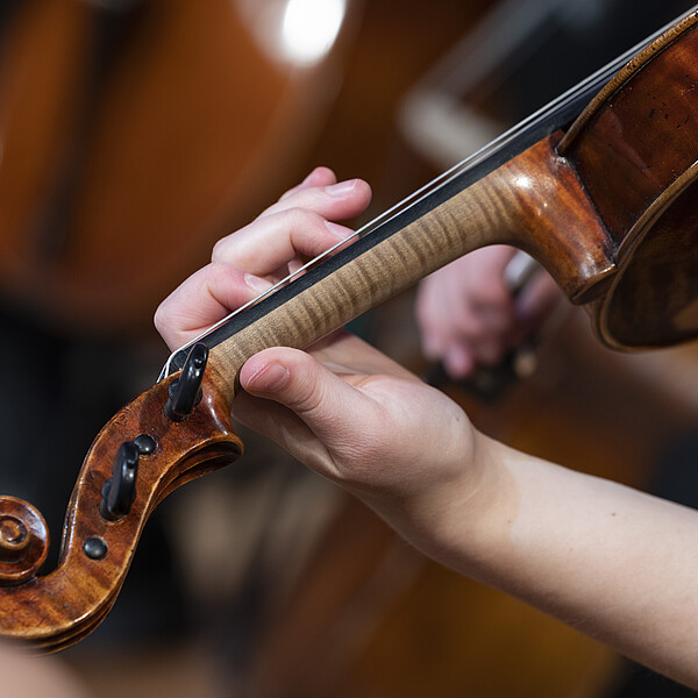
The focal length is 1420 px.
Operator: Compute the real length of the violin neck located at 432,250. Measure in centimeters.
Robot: ~12.7 cm
